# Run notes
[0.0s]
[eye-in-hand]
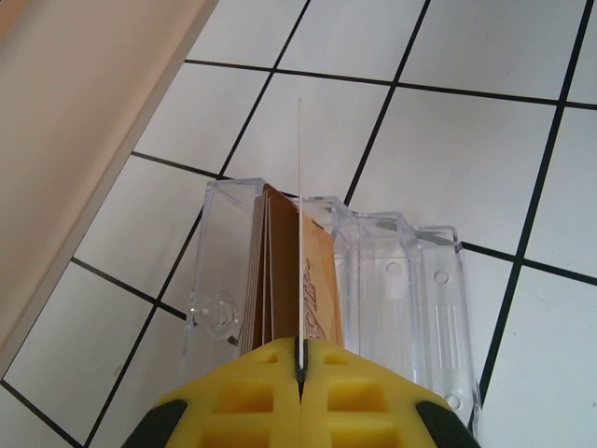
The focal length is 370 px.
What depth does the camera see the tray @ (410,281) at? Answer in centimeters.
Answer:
20.2 centimetres
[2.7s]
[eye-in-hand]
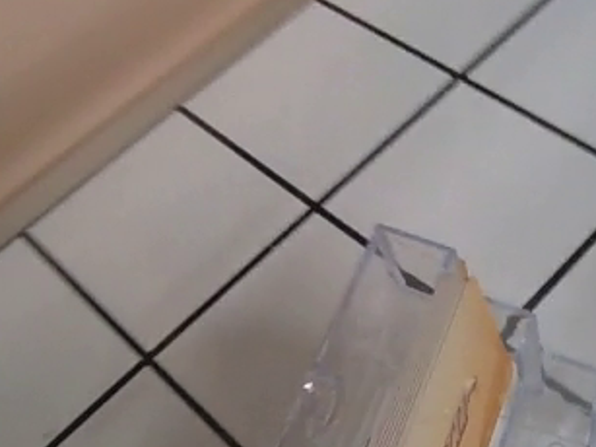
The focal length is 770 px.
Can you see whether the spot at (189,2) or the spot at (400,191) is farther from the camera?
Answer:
the spot at (189,2)
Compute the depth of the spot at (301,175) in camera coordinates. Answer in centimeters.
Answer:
35.8 centimetres
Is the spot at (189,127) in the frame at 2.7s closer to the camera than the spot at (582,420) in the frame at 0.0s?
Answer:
no
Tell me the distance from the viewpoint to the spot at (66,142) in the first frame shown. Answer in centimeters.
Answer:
30.2 centimetres
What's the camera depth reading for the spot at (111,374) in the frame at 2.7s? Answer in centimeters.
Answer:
31.2 centimetres
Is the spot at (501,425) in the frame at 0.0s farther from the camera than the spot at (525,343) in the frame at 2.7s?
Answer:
no
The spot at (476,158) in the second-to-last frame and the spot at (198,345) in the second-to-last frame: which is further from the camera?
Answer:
the spot at (476,158) in the second-to-last frame
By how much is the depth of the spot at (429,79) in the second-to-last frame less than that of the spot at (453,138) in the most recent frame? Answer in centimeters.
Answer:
11.1 centimetres
